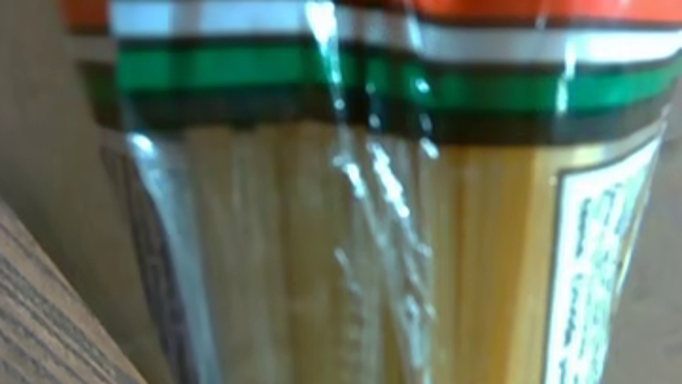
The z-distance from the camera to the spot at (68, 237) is 23.4 cm.
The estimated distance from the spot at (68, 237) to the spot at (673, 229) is 21.0 cm.
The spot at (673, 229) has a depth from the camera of 18.4 cm.
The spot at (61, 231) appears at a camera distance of 23.3 cm.
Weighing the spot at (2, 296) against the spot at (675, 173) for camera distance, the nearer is the spot at (675, 173).
